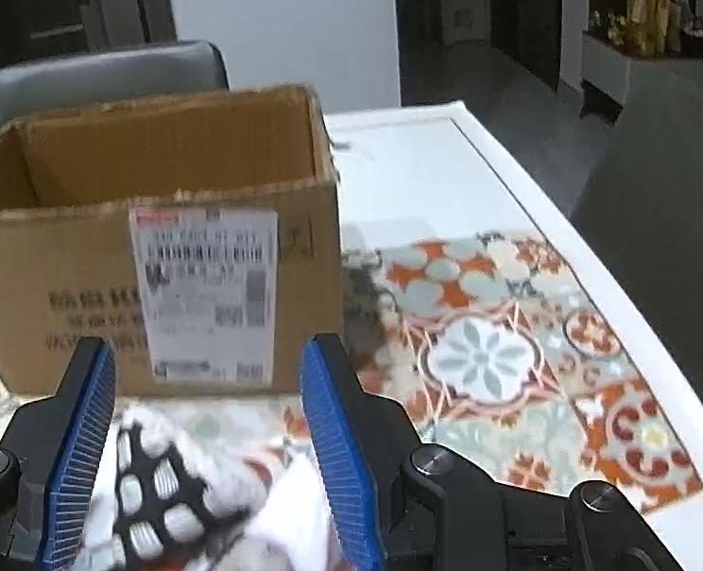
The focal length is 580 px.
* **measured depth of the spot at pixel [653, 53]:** 202 centimeters
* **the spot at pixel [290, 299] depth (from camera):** 31 centimeters
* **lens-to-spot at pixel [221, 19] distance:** 135 centimeters
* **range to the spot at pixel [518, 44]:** 311 centimeters
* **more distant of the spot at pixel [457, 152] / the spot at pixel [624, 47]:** the spot at pixel [624, 47]
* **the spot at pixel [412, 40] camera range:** 337 centimeters
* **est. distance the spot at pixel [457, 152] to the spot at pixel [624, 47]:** 191 centimeters
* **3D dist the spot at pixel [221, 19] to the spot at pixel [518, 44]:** 231 centimeters
